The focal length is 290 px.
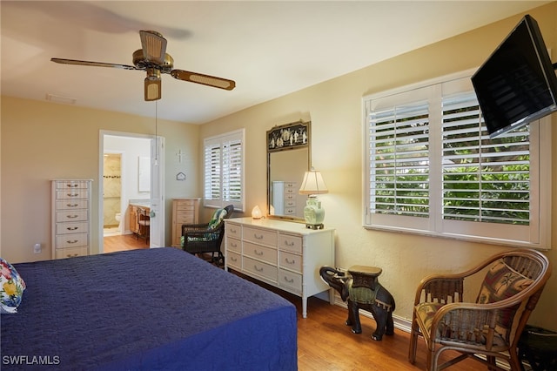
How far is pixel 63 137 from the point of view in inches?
171

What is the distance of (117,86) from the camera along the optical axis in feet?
11.6

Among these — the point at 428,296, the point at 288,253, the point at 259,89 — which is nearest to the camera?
the point at 428,296

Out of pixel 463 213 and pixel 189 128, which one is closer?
pixel 463 213

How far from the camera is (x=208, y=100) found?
4098 mm

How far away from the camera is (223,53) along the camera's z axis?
2.62 metres

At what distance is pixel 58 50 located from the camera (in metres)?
2.57

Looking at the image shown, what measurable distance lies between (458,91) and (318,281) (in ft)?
7.06

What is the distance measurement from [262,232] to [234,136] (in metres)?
2.00

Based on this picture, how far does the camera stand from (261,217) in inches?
159

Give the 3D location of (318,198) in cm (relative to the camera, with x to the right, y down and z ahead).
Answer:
(48, 16, 338)

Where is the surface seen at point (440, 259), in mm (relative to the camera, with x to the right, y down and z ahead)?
(1365, 626, 2396)

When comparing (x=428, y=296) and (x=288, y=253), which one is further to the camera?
(x=288, y=253)

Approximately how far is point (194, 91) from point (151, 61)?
1770 millimetres

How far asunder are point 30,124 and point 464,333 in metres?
5.52

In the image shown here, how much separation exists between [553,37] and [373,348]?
259 centimetres

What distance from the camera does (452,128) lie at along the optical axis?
234 centimetres

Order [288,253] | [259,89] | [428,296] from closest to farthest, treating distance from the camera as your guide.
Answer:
[428,296]
[288,253]
[259,89]

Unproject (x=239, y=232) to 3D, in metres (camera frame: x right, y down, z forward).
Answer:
(-0.50, 0.60, 3.66)

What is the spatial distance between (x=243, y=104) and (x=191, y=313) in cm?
345

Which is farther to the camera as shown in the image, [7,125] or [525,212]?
[7,125]

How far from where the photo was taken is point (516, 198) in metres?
2.03

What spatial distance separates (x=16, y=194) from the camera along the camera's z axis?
158 inches
